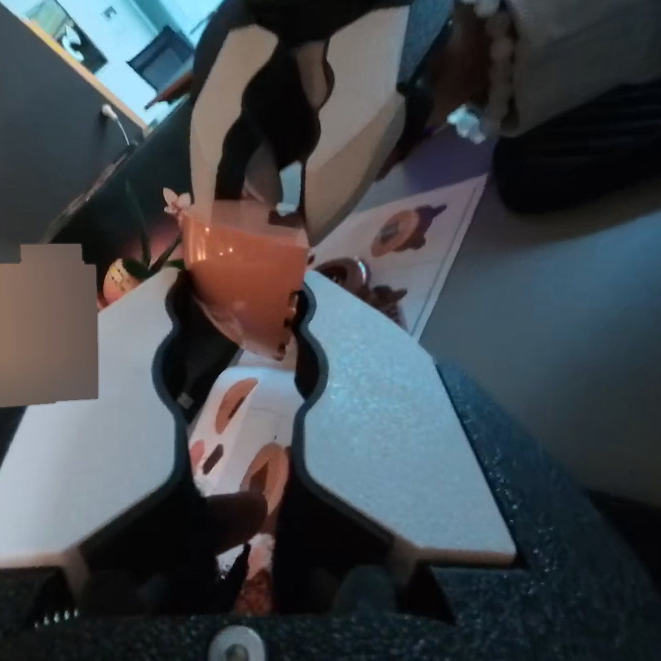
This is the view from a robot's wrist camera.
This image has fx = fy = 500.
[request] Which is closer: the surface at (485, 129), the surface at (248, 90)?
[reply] surface at (248, 90)
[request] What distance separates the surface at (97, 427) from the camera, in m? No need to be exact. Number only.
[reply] 0.08
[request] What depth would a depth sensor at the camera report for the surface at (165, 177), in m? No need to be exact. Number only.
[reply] 0.41
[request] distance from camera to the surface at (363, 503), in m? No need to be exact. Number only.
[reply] 0.07
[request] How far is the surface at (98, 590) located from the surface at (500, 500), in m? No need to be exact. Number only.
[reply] 0.05
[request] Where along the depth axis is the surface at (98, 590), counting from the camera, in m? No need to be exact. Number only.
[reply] 0.06
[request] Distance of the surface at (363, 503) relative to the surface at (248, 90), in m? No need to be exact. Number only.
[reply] 0.16
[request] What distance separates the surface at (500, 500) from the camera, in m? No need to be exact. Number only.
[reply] 0.08
